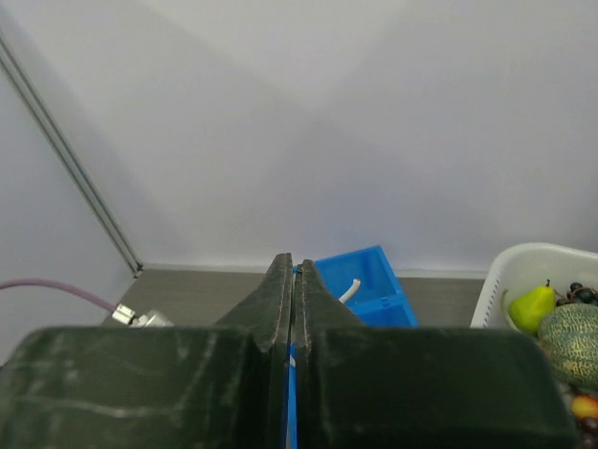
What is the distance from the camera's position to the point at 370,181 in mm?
755

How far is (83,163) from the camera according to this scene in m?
0.922

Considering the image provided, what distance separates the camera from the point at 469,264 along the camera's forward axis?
82.1 cm

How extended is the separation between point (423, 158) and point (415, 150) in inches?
0.85

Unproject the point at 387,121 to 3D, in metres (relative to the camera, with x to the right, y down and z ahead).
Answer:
(0.160, -0.186, 0.671)

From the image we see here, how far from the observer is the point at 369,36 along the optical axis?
594 millimetres

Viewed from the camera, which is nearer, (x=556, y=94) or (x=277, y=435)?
(x=277, y=435)

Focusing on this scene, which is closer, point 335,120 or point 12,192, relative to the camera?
point 335,120

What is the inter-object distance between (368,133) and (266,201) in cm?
28.3

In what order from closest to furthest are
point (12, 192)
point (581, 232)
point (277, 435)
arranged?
point (277, 435), point (581, 232), point (12, 192)

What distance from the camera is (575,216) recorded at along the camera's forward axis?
2.270ft

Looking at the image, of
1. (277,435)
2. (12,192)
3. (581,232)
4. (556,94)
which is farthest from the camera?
(12,192)

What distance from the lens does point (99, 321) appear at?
0.957 meters

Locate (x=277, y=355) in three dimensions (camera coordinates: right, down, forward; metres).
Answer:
(-0.003, 0.021, 0.061)

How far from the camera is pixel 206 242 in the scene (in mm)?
989

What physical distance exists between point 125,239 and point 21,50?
507 mm

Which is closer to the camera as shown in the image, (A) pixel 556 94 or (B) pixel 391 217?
(A) pixel 556 94

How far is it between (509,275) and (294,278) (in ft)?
2.056

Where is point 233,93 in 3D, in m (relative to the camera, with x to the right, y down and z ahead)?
(-0.124, -0.250, 0.712)

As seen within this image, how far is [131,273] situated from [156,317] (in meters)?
0.820

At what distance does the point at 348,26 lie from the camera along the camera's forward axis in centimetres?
59.1

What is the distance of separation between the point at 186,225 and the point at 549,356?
2.653ft

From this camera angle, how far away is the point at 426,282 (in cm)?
81.3
